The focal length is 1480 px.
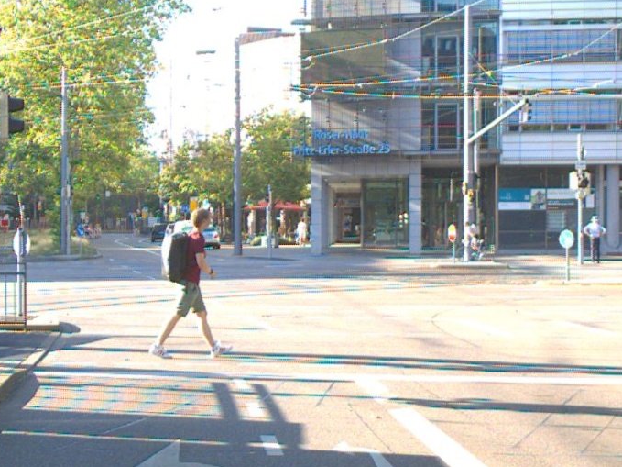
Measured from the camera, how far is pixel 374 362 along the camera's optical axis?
1719 cm

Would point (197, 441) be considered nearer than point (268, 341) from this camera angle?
Yes

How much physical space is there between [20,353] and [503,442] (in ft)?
27.7

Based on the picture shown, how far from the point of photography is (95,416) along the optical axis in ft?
38.9

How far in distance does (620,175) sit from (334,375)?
199 feet

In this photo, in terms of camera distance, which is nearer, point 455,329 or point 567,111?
point 455,329

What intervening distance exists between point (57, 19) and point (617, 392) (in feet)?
215

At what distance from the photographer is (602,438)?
11.3 metres

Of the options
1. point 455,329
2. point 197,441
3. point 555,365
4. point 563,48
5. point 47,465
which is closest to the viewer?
point 47,465

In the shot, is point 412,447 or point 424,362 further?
point 424,362

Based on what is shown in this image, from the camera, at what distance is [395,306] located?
29036 millimetres

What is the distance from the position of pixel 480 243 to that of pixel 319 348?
47.4m

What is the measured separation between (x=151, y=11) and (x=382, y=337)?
194ft

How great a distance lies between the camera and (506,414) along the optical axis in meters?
12.7

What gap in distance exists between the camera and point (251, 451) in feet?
33.2

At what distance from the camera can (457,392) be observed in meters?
14.2

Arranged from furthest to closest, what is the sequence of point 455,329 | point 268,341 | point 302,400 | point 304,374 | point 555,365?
point 455,329, point 268,341, point 555,365, point 304,374, point 302,400

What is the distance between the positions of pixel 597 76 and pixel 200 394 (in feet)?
203

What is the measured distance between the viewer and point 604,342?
20770mm

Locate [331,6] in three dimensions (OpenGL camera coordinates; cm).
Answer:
(104, 1119, -7680)

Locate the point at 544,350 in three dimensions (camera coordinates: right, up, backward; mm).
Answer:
(3039, -1453, -19486)

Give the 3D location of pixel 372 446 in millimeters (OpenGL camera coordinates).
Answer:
(429, -1431, -10481)

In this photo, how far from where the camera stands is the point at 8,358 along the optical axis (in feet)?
55.1
